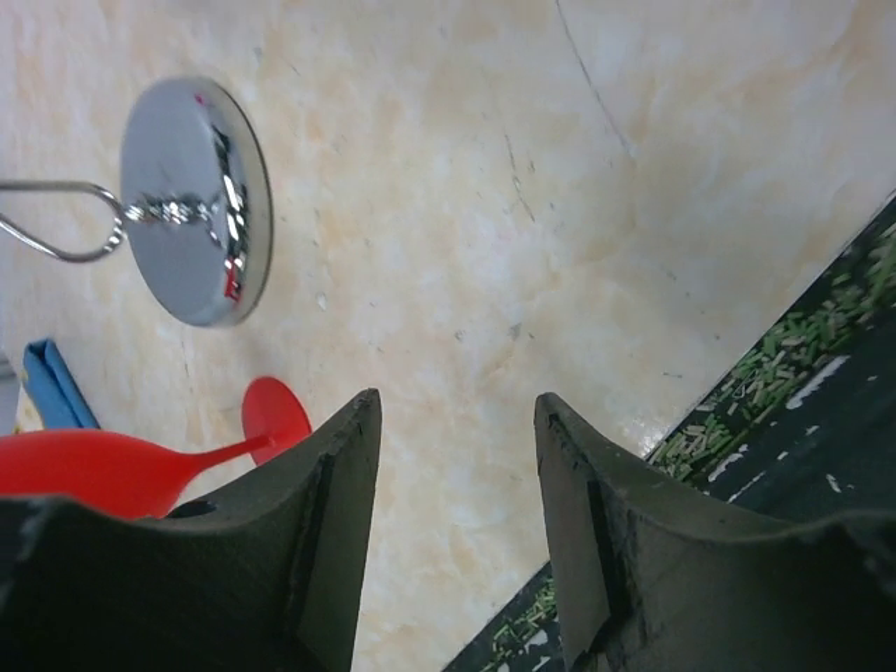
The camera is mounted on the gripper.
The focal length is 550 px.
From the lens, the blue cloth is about 57.0 cm away.
